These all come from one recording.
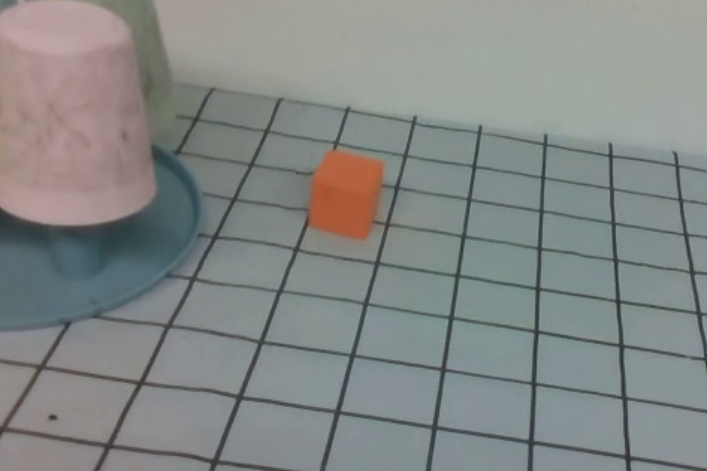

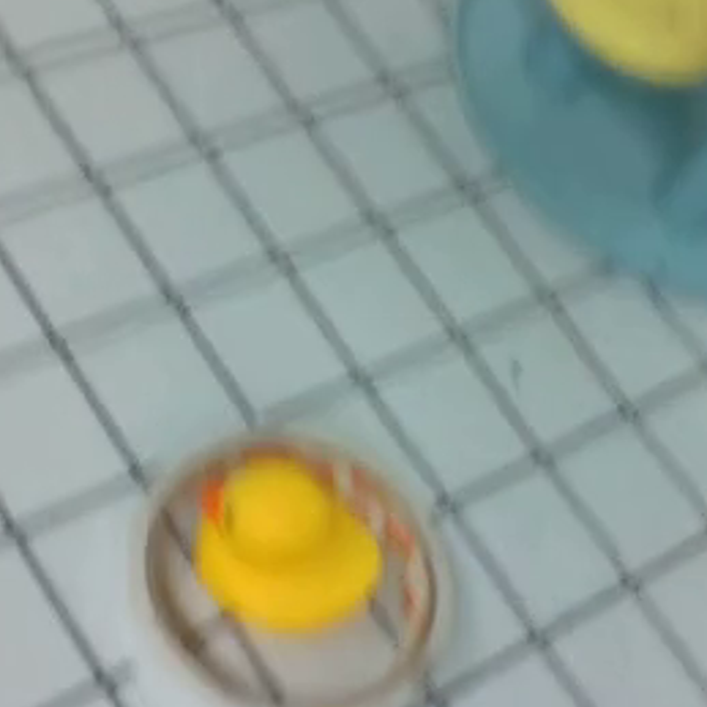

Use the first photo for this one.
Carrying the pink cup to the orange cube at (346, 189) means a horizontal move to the right in the frame.
